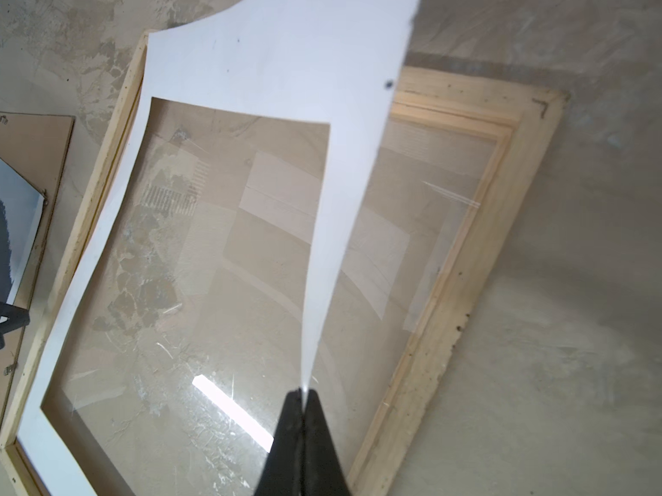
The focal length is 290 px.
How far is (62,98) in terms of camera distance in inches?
13.01

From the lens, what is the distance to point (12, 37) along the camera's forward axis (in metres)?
0.407

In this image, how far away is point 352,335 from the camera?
7.15 inches

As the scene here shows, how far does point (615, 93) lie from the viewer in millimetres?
155

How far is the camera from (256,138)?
22.0 cm

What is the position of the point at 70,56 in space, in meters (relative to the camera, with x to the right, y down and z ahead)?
(-0.335, -0.230, 0.335)

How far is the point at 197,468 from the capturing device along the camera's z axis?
0.208 metres

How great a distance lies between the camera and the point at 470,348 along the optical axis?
162 millimetres

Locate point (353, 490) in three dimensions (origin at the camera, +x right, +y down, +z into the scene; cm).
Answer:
(1.2, 13.2, 17.1)

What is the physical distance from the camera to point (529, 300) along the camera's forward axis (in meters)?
0.156

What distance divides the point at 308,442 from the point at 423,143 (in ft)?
0.531

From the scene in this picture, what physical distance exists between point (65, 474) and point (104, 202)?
25.2 cm

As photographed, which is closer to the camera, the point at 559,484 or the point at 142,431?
the point at 559,484

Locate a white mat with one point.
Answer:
[272, 69]

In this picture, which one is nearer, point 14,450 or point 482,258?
point 482,258

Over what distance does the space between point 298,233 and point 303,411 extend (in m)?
0.131

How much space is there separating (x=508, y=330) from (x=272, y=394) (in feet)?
0.476

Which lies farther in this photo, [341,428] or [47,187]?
[47,187]
